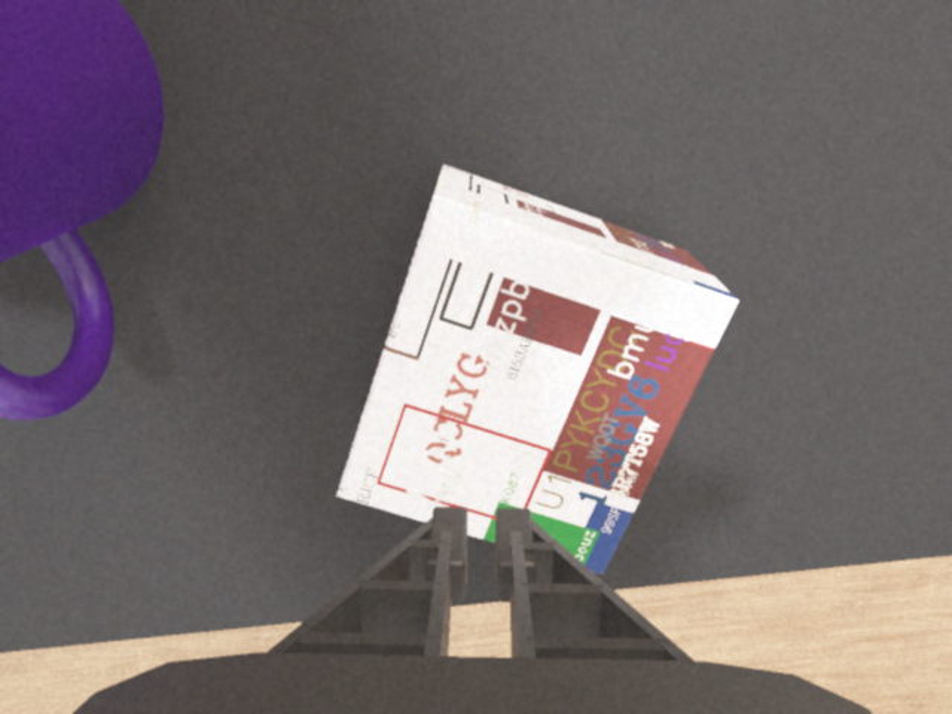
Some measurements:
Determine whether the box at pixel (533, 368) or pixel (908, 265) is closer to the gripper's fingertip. box
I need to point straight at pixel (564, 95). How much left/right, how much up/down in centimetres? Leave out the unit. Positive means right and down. [+2, -7]
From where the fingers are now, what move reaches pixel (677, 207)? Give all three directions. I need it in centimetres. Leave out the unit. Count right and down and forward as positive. [+6, -4, +10]
